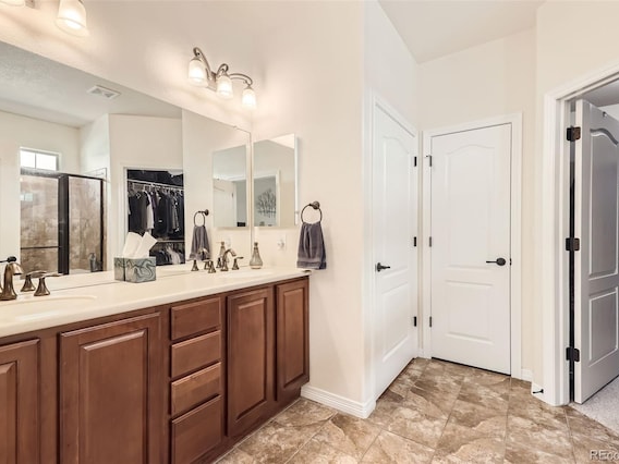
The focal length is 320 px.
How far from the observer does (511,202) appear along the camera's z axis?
2.59 metres

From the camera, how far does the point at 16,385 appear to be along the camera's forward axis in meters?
1.00

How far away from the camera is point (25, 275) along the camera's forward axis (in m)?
1.46

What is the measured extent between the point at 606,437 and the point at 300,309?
1923mm

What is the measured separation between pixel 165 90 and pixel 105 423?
6.02 ft

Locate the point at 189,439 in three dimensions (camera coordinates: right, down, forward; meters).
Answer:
(-0.57, 0.98, 1.49)

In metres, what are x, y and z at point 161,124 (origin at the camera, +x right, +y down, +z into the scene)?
(-0.94, -0.68, 2.01)

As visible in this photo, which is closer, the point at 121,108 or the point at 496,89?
the point at 121,108

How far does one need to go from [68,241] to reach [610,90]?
525cm

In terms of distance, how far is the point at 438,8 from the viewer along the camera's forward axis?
7.50ft

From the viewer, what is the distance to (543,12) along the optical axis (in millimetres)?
2207

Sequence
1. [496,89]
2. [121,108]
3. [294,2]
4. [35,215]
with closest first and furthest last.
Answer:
[35,215] < [121,108] < [294,2] < [496,89]

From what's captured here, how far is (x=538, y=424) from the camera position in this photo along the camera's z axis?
194 centimetres

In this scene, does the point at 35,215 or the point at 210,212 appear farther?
the point at 210,212

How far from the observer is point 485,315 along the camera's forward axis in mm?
2709

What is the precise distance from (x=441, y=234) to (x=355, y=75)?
1627 millimetres

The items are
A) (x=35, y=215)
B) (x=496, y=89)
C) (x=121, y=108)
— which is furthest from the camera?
(x=496, y=89)

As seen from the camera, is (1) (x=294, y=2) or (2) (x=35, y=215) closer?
(2) (x=35, y=215)

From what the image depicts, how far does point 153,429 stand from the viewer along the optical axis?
1352 millimetres

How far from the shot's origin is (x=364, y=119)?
2.07m

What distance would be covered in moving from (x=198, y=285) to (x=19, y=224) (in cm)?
84

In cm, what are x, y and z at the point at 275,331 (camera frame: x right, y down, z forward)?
(-22, 63, 201)

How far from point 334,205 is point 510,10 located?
76.8 inches
